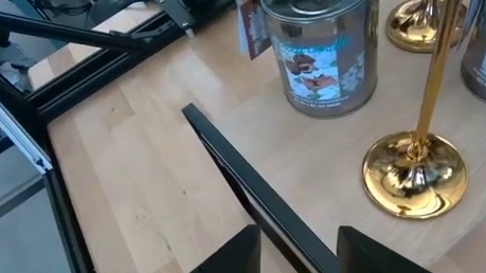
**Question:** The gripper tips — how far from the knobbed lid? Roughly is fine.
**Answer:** I'd put it at 15 cm.

